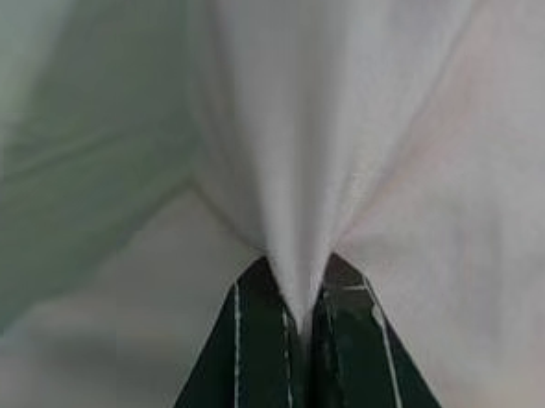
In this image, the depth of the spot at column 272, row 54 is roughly 10.8cm.
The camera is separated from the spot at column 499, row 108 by 12.4cm.
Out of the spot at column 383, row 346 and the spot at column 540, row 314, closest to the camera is the spot at column 383, row 346.
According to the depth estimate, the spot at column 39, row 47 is 36.7cm from the camera.
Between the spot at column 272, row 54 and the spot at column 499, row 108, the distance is 4.1cm.
